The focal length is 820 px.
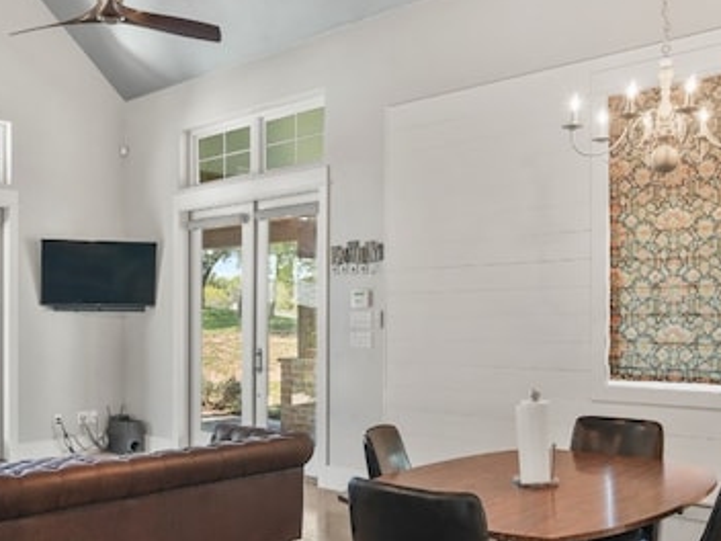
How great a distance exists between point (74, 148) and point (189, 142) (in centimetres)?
110

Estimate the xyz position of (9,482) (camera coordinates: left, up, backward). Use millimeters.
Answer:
(1409, -849, -3118)

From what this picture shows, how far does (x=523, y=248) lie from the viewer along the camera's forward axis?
5.18 meters

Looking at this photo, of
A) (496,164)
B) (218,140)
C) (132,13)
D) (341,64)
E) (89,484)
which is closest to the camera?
(89,484)

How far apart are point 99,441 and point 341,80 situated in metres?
4.10

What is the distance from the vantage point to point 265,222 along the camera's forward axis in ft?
22.8

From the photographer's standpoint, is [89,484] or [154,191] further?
[154,191]

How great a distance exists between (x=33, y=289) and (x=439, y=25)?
4184mm

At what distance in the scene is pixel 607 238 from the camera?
16.0 ft

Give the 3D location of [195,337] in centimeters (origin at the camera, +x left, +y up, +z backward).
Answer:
(154, -62, -748)

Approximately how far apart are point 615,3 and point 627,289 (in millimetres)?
1641

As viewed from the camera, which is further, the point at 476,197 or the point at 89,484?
the point at 476,197

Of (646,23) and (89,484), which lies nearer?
(89,484)

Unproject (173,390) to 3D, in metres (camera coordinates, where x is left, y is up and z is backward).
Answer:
(1.74, -1.11, -7.40)

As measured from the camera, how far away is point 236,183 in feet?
23.2

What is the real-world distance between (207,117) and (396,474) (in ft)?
16.3

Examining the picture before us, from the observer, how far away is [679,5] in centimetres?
474

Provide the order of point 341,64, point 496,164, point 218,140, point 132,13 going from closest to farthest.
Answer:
point 132,13 → point 496,164 → point 341,64 → point 218,140

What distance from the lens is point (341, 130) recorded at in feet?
20.6

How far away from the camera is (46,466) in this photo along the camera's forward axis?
341cm

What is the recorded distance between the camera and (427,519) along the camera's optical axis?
2.13 m

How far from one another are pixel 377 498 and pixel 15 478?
174cm

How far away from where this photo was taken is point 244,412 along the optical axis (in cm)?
702
